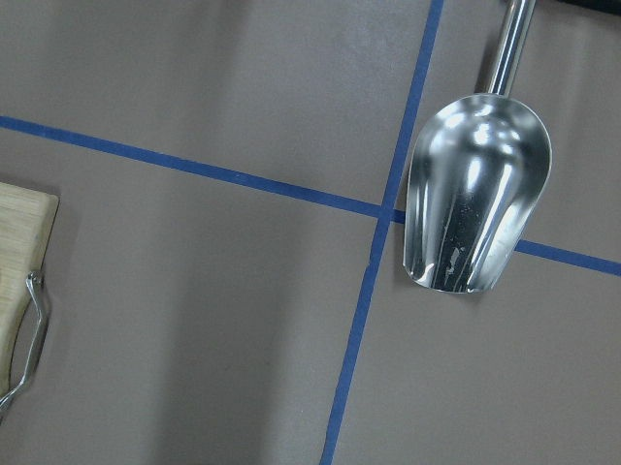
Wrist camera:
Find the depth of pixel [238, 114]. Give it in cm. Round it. 36
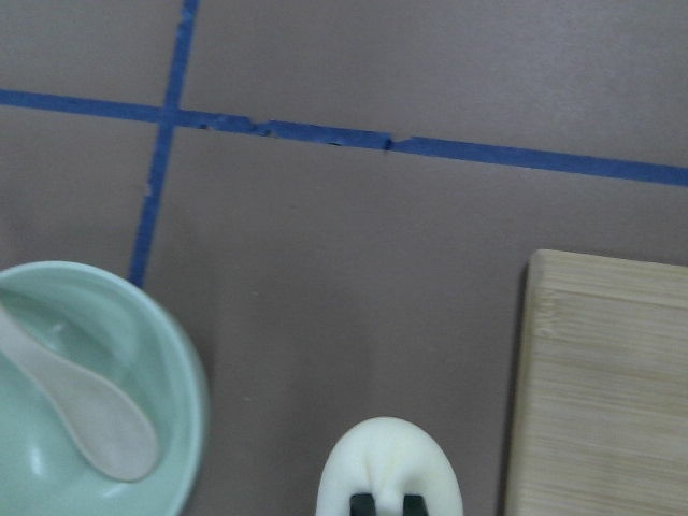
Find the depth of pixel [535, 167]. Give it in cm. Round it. 26
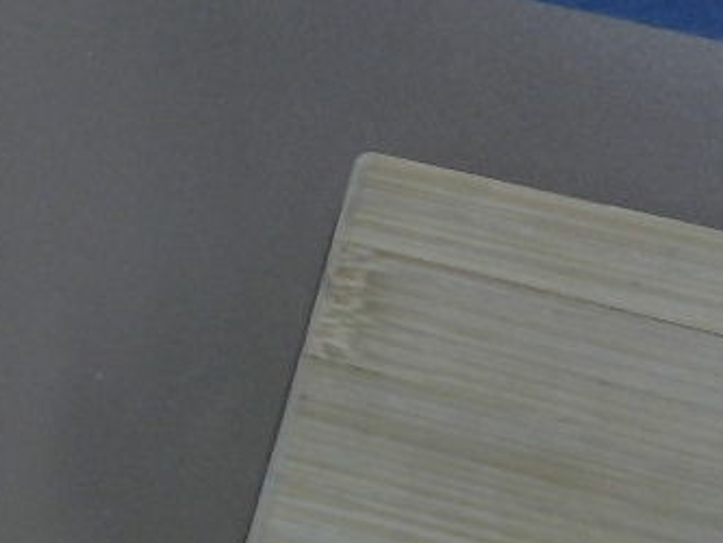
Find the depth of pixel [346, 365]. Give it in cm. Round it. 19
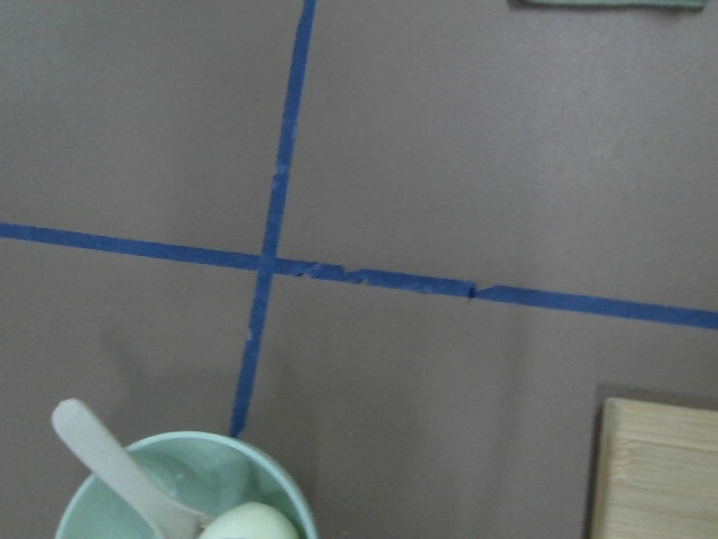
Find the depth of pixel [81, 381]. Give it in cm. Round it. 33
